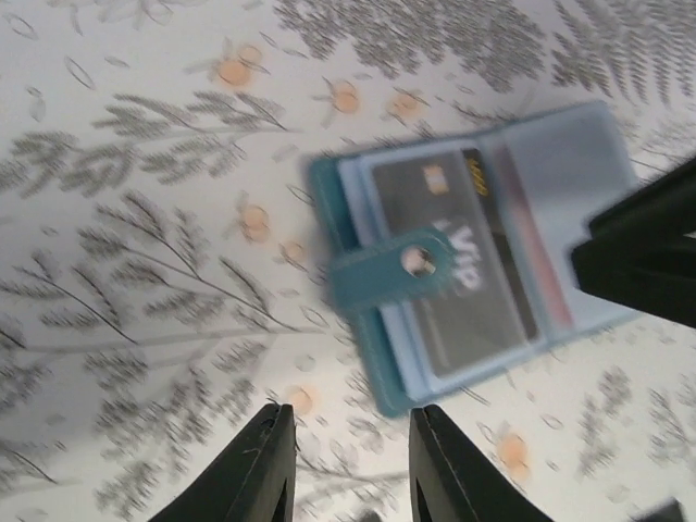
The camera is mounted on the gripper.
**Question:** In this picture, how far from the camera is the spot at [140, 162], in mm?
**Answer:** The spot at [140, 162] sits about 169 mm away.

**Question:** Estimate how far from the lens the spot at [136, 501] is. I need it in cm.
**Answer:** Roughly 14.8 cm.

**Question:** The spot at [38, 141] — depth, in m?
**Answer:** It's roughly 0.159 m from the lens.

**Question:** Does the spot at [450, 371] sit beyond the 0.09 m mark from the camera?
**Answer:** Yes

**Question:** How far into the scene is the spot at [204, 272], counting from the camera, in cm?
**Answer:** About 16.9 cm.

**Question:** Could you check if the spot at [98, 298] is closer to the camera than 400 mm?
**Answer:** Yes

